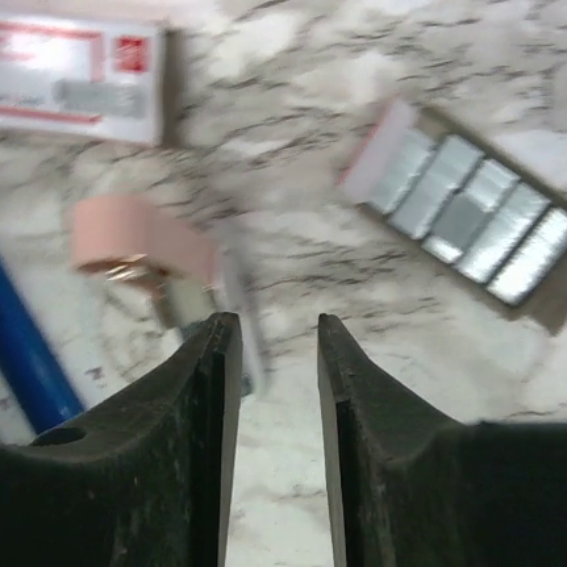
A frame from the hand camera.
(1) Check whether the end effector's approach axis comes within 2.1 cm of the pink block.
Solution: No
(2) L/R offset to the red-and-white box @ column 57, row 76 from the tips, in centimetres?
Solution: 6.9 cm left
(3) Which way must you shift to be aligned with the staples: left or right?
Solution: Right
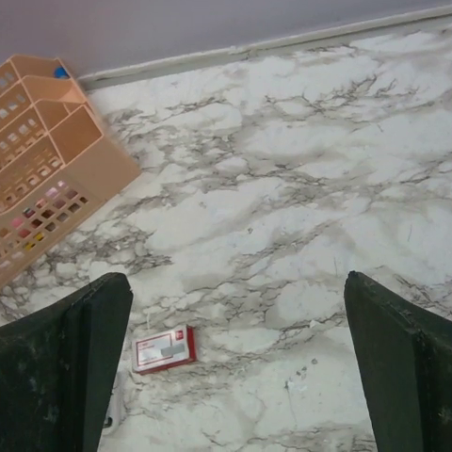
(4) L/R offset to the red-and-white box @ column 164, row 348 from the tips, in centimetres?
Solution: 8.7 cm left
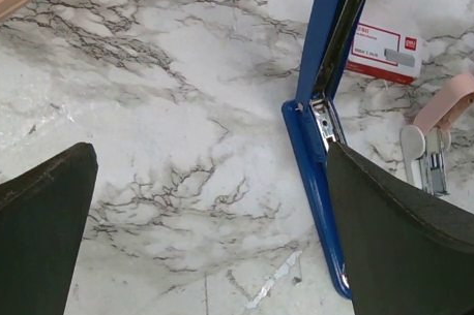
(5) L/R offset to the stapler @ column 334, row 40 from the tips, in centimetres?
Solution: 6.9 cm right
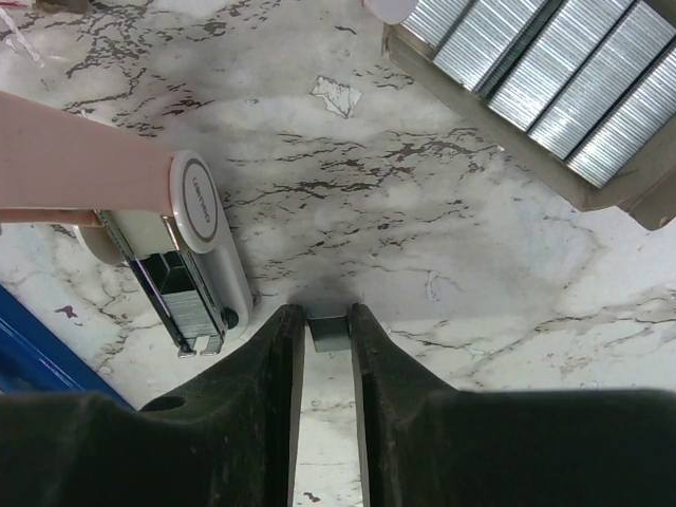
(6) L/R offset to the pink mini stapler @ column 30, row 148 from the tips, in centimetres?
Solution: 3.9 cm left
